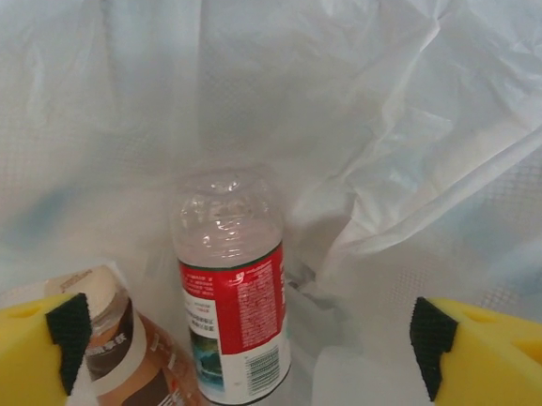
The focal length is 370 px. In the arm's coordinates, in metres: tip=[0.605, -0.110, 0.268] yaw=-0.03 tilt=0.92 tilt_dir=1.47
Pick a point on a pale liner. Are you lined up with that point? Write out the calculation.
Pale liner: pixel (369, 97)
Going straight down, the gripper lands at: (228, 336)
Offset right in the picture ≈ 0.046 m
Offset up in the picture ≈ 0.080 m
Picture right, in the arm's axes = (cos(yaw), sin(yaw)) = (cos(-0.03), sin(-0.03)) = (1.000, -0.030)
Picture up, in the arm's axes = (-sin(yaw), cos(yaw)) = (0.030, 1.000)
Move = offset right × picture right + offset up × picture up = 0.046 × (1.000, -0.030) + 0.080 × (0.030, 1.000) = (0.048, 0.079) m
Target = tip + move = (0.605, -0.110) + (0.048, 0.079) = (0.653, -0.031) m
Length of the move = √(0.048² + 0.079²) = 0.092 m
Lined up (within 0.02 m)? 0.092 ≥ 0.02, so no
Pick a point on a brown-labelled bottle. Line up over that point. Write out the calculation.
Brown-labelled bottle: pixel (120, 354)
Going straight down, the gripper lands at: (228, 336)
Offset right in the picture ≈ -0.058 m
Offset up in the picture ≈ -0.010 m
Picture right, in the arm's axes = (cos(yaw), sin(yaw)) = (cos(-0.03), sin(-0.03)) = (1.000, -0.030)
Picture up, in the arm's axes = (-sin(yaw), cos(yaw)) = (0.030, 1.000)
Move = offset right × picture right + offset up × picture up = -0.058 × (1.000, -0.030) + (-0.010) × (0.030, 1.000) = (-0.058, -0.008) m
Target = tip + move = (0.605, -0.110) + (-0.058, -0.008) = (0.547, -0.118) m
Length of the move = √((-0.058)² + (-0.008)²) = 0.059 m
Lined up before moving (within 0.02 m)? 0.059 ≥ 0.02, so no
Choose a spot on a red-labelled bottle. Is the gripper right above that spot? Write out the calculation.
Red-labelled bottle: pixel (233, 303)
Going straight down, the gripper lands at: (228, 336)
Offset right in the picture ≈ 0.002 m
Offset up in the picture ≈ 0.016 m
Picture right, in the arm's axes = (cos(yaw), sin(yaw)) = (cos(-0.03), sin(-0.03)) = (1.000, -0.030)
Picture up, in the arm's axes = (-sin(yaw), cos(yaw)) = (0.030, 1.000)
Move = offset right × picture right + offset up × picture up = 0.002 × (1.000, -0.030) + 0.016 × (0.030, 1.000) = (0.002, 0.016) m
Target = tip + move = (0.605, -0.110) + (0.002, 0.016) = (0.607, -0.094) m
Length of the move = √(0.002² + 0.016²) = 0.016 m
Lined up (within 0.02 m)? 0.016 < 0.02, so yes
